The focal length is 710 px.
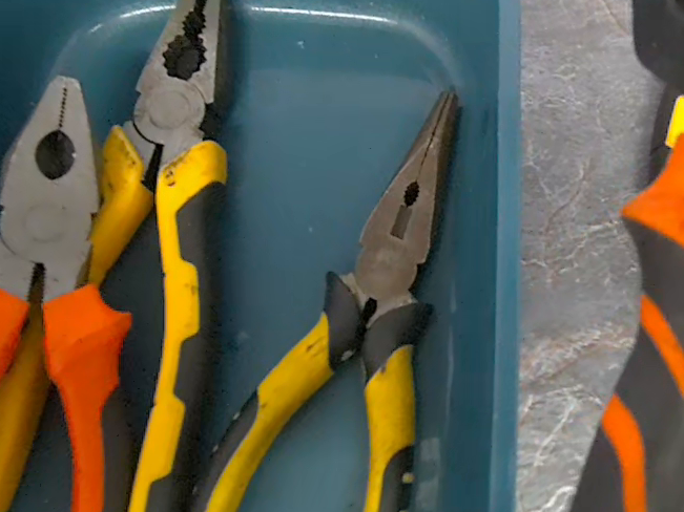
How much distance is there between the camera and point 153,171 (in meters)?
0.24

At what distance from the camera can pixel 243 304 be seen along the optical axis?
245 millimetres

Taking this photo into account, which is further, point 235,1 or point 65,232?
point 235,1

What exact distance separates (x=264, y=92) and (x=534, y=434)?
0.14 metres

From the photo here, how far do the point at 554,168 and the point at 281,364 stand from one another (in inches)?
4.15

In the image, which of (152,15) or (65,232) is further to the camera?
(152,15)

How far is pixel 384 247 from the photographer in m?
0.23

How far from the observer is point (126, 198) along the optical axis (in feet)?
0.79

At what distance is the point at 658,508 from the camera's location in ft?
0.23

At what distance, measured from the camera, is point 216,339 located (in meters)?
0.23

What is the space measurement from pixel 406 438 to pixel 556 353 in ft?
0.18

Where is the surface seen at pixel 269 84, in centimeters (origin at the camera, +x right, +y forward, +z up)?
(-2.2, 25.8, 5.6)

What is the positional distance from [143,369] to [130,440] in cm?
2.2

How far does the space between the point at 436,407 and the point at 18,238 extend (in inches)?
4.81

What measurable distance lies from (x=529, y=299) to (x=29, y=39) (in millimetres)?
175

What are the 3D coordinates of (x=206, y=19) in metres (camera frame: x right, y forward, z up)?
(-0.041, 0.251, 0.073)

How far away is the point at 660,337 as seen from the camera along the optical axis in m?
0.07

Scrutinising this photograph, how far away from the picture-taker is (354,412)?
23.1cm

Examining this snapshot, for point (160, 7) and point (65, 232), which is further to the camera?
point (160, 7)

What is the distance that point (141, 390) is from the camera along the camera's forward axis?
9.60 inches

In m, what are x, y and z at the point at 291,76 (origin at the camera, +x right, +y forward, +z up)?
(-0.015, 0.258, 0.059)
